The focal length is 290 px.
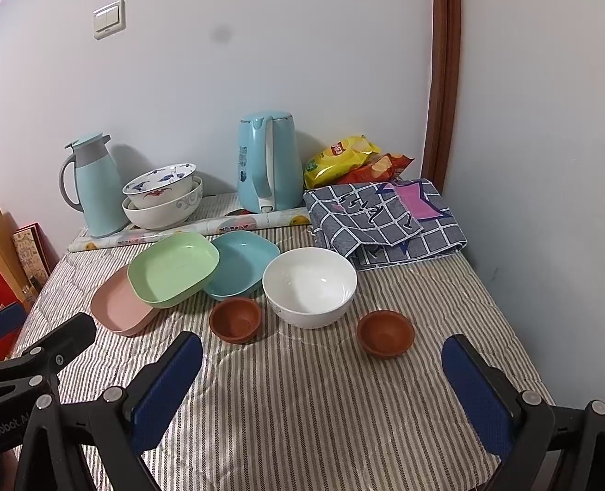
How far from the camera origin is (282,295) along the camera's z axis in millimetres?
386

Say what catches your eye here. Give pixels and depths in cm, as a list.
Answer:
- green plate (172, 269): 43.1 cm
- blue plate (243, 270): 47.0 cm
- white bowl (310, 293): 40.3 cm
- pink plate (116, 307): 40.7 cm

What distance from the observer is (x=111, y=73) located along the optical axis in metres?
0.493

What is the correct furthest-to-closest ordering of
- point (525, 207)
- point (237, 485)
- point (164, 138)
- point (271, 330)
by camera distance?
point (164, 138) > point (525, 207) > point (271, 330) > point (237, 485)

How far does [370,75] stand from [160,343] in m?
0.702

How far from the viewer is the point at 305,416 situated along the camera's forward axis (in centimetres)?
27.5

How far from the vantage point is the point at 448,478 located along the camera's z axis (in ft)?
0.637

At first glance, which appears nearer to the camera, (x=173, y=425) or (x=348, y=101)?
(x=173, y=425)

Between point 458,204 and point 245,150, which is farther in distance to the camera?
point 458,204

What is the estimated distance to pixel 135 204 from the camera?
1.766 feet

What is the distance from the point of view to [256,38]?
0.514 meters

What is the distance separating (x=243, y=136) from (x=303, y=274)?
31.1 centimetres

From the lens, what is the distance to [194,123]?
61.2 centimetres

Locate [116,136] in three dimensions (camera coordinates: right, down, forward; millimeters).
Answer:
(-489, -284, 587)

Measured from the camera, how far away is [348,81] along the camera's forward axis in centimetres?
59.4

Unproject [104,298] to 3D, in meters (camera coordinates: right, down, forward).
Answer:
(-0.352, 0.089, 0.408)

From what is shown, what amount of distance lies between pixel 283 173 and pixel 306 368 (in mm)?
378

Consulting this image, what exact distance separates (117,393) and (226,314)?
12.66 inches
